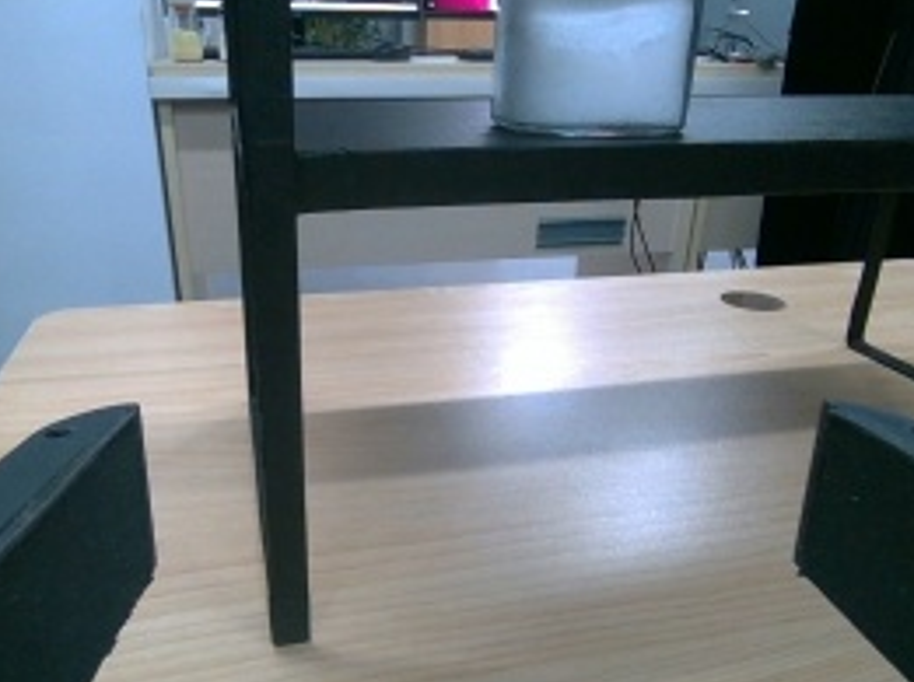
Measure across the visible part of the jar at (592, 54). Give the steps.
Real size: about 5.2 cm
Edge pixels: (495, 54), (691, 54)
Apparent size = 691 - 495 = 196 px
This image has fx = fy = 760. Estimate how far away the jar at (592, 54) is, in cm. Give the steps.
Depth = focal length * real size / apparent size = 760 * 5.2 / 196 = 20.2 cm
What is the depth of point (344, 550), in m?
0.30
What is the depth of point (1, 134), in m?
1.47
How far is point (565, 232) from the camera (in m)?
1.82
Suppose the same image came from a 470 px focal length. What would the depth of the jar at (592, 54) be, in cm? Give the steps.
Depth = focal length * real size / apparent size = 470 * 5.2 / 196 = 12.5 cm
